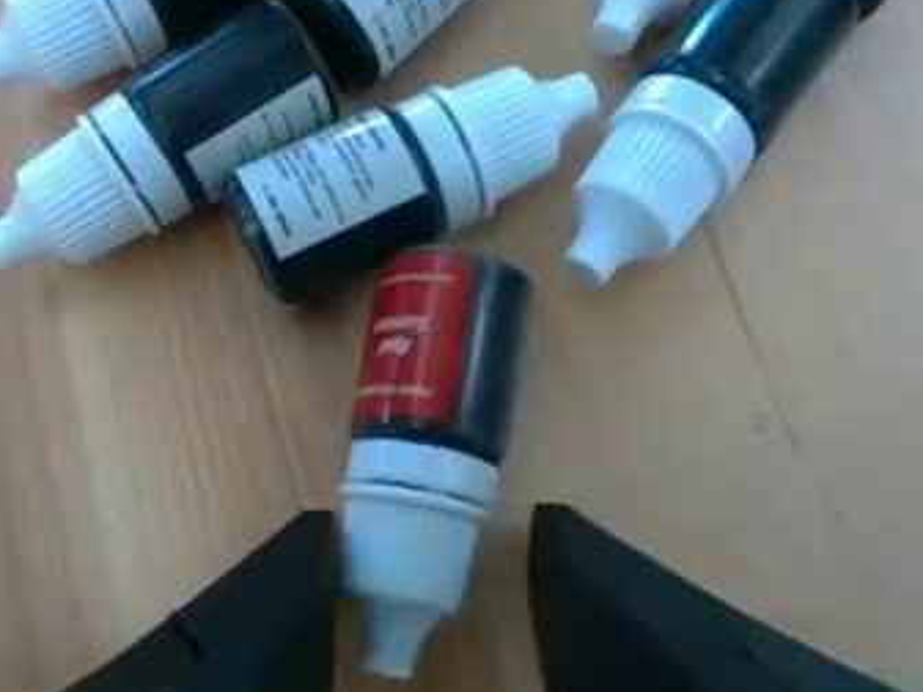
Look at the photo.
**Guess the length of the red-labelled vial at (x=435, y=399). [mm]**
Around 49 millimetres.

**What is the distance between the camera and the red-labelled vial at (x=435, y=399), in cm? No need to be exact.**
Around 10 centimetres.

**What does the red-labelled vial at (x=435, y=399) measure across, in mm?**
Around 17 millimetres.

